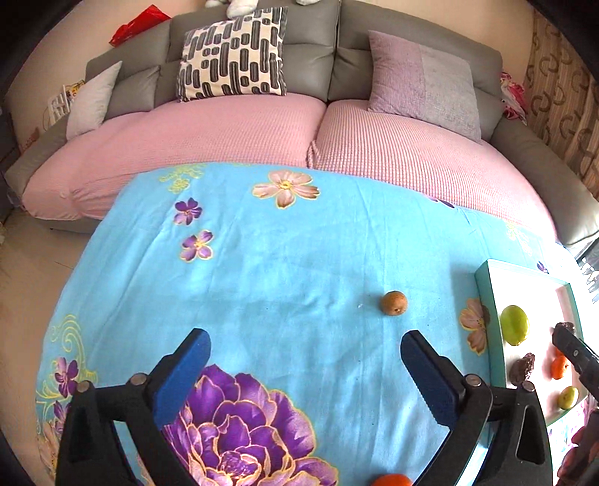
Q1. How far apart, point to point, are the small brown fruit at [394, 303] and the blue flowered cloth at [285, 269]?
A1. 0.112 m

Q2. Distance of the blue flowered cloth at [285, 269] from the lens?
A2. 0.231 m

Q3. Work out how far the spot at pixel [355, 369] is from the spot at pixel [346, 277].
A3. 0.092 m

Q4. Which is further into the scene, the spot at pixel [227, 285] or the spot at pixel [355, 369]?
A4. the spot at pixel [227, 285]

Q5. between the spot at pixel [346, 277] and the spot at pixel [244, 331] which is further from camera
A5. the spot at pixel [346, 277]

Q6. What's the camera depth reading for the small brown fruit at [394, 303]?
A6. 0.201 m

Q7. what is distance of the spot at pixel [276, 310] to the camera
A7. 0.208 m

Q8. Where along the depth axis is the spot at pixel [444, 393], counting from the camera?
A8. 0.064 m

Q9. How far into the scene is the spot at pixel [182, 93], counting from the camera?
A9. 0.535 m

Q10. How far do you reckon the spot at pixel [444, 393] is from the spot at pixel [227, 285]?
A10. 0.202 m

